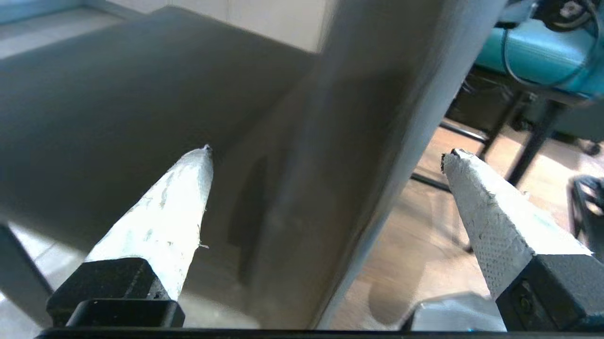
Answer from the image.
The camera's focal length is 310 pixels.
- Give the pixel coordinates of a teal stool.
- (533, 52)
